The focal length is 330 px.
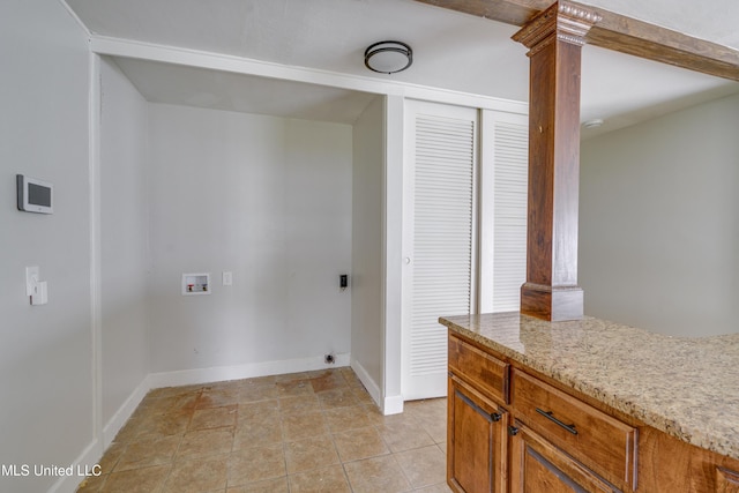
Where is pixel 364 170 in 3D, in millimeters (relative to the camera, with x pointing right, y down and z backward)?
(-46, -669, -2891)

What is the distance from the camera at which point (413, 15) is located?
5.42ft

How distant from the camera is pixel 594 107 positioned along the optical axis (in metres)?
2.87

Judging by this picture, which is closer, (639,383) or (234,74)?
(639,383)

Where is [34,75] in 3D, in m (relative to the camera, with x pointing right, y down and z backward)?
(-1.42, -0.73, -1.40)

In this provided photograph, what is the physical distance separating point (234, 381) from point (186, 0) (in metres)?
2.74

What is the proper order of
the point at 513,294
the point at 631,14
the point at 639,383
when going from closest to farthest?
the point at 639,383 → the point at 631,14 → the point at 513,294

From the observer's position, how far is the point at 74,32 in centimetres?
171

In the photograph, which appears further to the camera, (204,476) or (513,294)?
(513,294)

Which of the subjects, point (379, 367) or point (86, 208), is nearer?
point (86, 208)

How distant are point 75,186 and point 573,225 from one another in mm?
2494

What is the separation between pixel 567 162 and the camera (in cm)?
149

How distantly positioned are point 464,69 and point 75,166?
7.71ft

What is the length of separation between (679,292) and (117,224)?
4418 mm

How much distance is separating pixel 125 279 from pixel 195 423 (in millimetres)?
1115

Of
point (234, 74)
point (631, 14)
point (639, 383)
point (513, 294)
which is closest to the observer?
point (639, 383)

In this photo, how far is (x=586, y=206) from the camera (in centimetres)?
372

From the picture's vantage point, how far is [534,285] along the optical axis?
62.0 inches

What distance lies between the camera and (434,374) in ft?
8.67

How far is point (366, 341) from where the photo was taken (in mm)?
2834

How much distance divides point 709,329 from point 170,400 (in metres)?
4.33

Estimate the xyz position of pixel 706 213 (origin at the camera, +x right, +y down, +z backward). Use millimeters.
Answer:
(2734, -272, -2674)

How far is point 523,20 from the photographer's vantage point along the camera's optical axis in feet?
4.97
